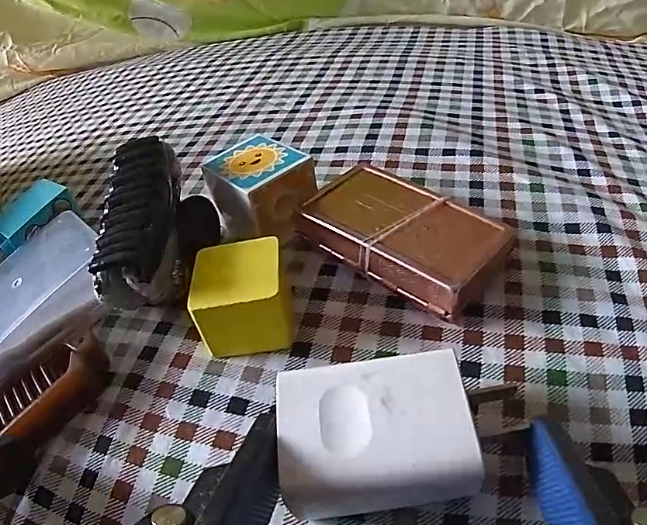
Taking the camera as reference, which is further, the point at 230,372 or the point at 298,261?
the point at 298,261

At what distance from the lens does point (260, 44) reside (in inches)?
16.20

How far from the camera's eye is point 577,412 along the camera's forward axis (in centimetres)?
12.0

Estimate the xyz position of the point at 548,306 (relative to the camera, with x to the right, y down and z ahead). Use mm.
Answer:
(77, 15, 150)

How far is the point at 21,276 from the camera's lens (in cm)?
16.9

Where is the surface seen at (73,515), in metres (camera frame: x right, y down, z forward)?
(-0.081, 0.074, 0.117)

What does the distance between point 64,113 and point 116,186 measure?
294 mm

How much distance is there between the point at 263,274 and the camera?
147mm

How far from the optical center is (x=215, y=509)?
0.079m

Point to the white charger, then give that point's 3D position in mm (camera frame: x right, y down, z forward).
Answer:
(377, 433), at (12, 39, 103)

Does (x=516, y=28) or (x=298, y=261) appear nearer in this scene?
(x=298, y=261)

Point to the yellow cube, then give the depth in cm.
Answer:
(241,297), 14.1 cm

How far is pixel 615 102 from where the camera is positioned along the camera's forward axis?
0.260 metres

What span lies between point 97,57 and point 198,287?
1.498 ft

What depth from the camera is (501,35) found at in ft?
1.175

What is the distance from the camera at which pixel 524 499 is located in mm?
105

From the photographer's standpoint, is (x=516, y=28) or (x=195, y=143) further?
(x=516, y=28)

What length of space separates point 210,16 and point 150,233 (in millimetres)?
356

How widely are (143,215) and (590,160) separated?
208 millimetres
